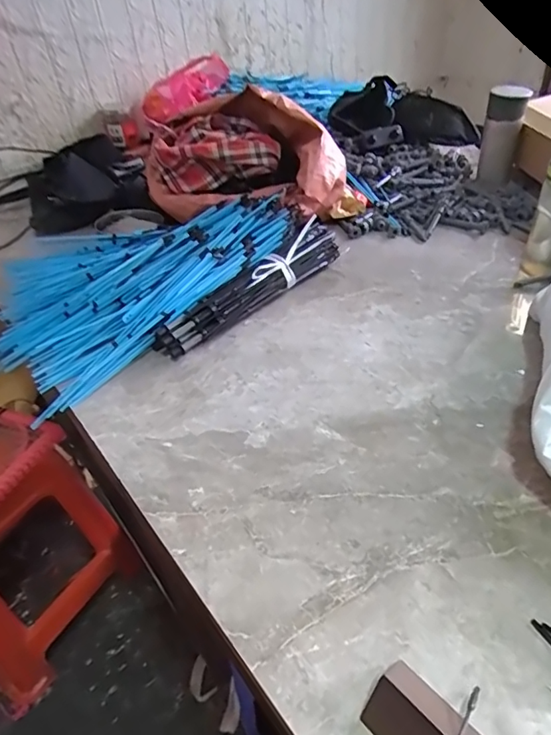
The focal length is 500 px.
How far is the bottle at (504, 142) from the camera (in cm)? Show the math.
Edge pixels: (514, 84), (485, 186)
Physical size ≈ 22.2 cm
Apparent size = √((514 − 485)² + (186 − 84)²) = 106 px
Distance from the camera = focal length × physical size / apparent size = 500 × 22.2 / 106 = 104.7 cm
